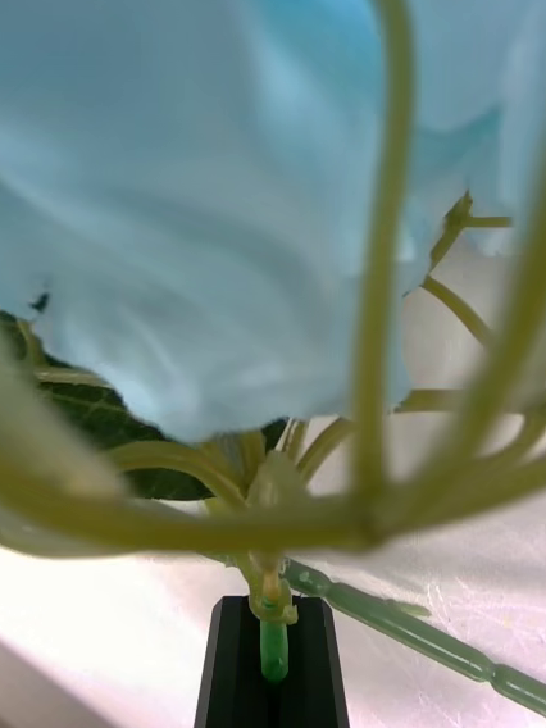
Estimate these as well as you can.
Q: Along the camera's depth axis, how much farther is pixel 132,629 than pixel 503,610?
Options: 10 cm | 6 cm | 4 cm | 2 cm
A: 2 cm
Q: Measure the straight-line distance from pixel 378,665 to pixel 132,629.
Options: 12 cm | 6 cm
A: 6 cm
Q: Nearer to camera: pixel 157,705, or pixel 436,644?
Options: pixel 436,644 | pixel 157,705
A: pixel 436,644
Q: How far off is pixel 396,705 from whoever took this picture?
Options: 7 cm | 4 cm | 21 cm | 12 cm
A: 12 cm
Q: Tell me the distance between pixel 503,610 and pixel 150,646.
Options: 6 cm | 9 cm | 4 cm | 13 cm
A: 9 cm
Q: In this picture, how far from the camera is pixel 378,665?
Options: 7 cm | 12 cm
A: 12 cm
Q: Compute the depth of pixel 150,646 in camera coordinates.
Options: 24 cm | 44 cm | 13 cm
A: 13 cm
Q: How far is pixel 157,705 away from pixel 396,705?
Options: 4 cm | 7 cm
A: 7 cm
